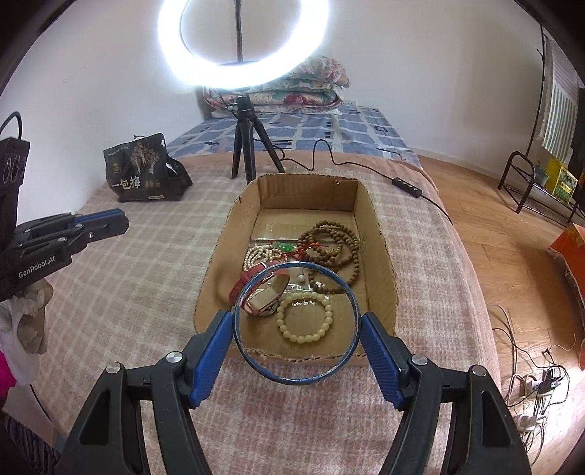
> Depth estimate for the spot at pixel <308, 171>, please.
19.0 in.
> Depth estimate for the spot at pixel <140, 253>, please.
12.6 in.
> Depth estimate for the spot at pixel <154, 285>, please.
10.8 in.
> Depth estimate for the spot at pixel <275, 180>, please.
13.4 in.
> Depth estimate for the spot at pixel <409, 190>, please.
16.3 in.
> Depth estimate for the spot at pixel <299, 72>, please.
31.7 in.
